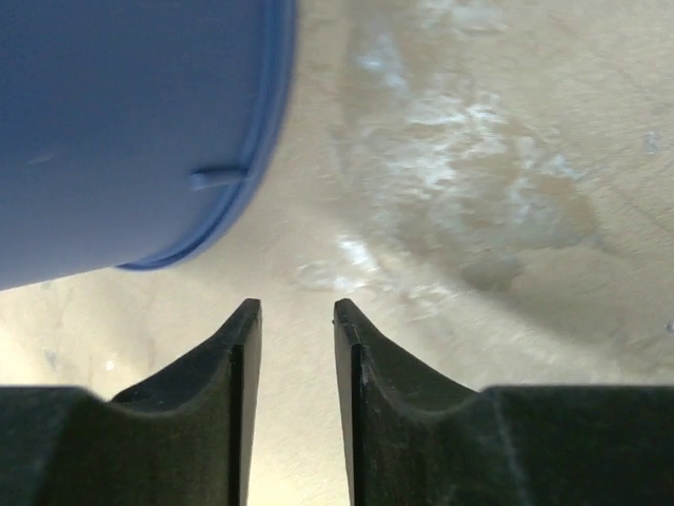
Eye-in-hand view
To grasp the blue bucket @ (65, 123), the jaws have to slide left.
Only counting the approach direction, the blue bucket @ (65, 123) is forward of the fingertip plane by 2.8 centimeters.
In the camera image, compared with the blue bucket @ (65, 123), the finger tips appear lower.
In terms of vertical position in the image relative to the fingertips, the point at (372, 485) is further down.
